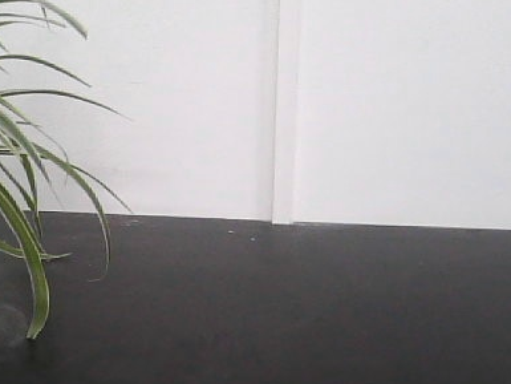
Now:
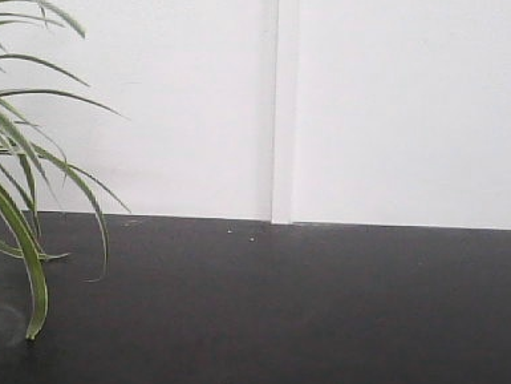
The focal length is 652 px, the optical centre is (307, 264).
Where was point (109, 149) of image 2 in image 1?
[110, 149]
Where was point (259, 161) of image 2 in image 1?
[260, 161]
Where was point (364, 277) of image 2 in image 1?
[364, 277]
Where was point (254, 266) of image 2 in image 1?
[254, 266]
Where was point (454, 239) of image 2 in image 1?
[455, 239]
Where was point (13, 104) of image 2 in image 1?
[15, 104]
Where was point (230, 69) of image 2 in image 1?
[231, 70]
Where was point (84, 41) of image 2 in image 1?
[85, 42]
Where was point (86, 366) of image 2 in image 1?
[87, 365]
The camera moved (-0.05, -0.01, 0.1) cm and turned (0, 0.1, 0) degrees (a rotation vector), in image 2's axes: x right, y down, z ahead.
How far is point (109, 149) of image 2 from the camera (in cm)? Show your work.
In image 1: (110, 149)
Lens distortion: small
With the camera's turn undone = (110, 149) rotated by (0, -0.1, 0) degrees = (109, 149)
Shift in x = 109 - 109 = 0 px, too small to triangulate
Depth by eye ≈ 85.3 cm
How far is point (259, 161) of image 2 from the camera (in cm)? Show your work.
In image 1: (260, 161)
Lens distortion: small
With the camera's turn undone = (260, 161) rotated by (0, -0.1, 0) degrees = (259, 161)
Shift in x = 259 - 259 = 0 px, too small to triangulate
Depth by eye ≈ 86.7 cm
